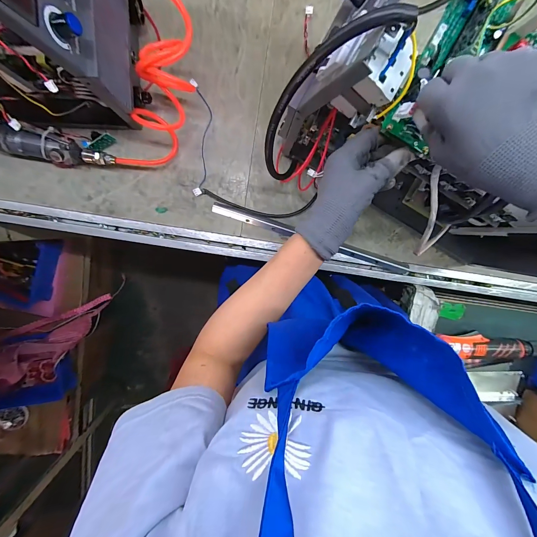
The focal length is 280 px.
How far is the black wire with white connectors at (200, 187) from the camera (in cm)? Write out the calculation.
Edge pixels: (195, 80), (198, 196)
True span: about 21.2 cm
Span in pixels = sqrt((198 - 195)^2 + (196 - 80)^2) = 116 px
Depth = focal length * true span / span in pixels = 280 * 21.2 / 116 = 51.2 cm
